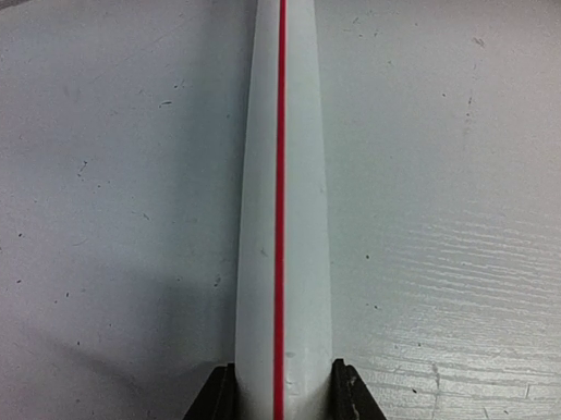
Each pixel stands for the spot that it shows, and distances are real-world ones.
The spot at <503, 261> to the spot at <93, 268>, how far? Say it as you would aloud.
one hundred forty-five millimetres
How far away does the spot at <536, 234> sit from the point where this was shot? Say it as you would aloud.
one hundred thirteen millimetres
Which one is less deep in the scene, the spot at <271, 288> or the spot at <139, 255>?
the spot at <271, 288>
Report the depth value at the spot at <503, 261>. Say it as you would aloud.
one hundred eleven millimetres
